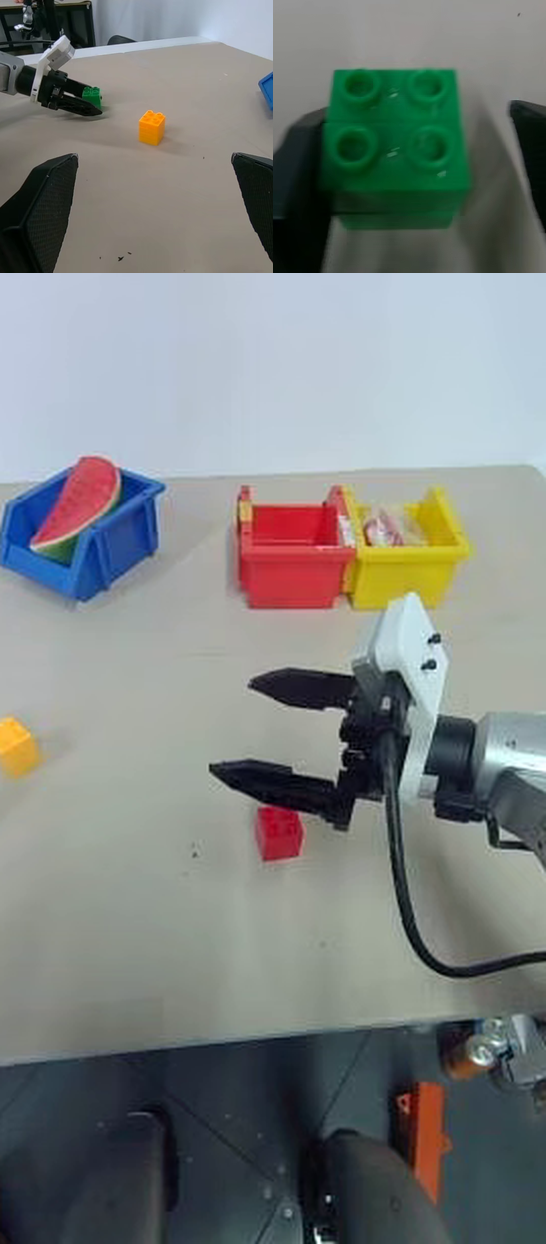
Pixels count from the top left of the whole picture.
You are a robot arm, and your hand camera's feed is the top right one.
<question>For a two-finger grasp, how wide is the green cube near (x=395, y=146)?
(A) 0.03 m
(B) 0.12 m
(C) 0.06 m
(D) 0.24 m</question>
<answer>(A)</answer>
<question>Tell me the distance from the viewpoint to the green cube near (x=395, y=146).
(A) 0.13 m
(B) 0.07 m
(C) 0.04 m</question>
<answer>(B)</answer>
